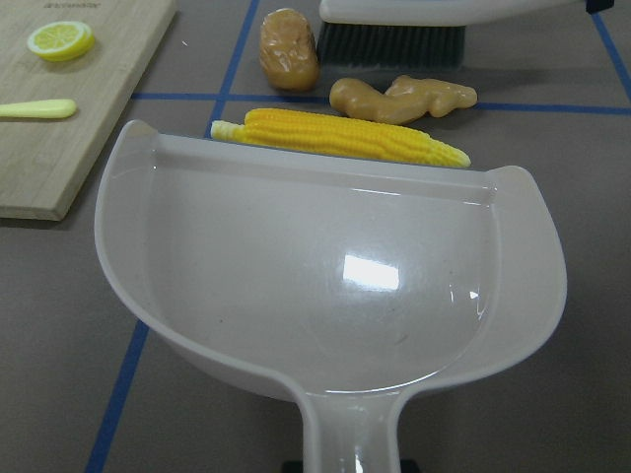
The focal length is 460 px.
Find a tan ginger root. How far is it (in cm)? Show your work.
Position in the image: (410, 98)
Edge pixels: (329, 99), (476, 99)
Span in the image = 476 - 329 = 147 px
Physical span ≈ 13.3 cm
Depth = focal length * physical span / span in the image = 460 * 13.3 / 147 = 41.6 cm
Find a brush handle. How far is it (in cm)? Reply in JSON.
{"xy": [55, 107], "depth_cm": 42.0}
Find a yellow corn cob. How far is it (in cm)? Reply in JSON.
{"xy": [308, 132], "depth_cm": 35.0}
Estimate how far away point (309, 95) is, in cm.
45.4
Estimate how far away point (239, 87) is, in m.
0.465
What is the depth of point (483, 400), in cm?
27.8
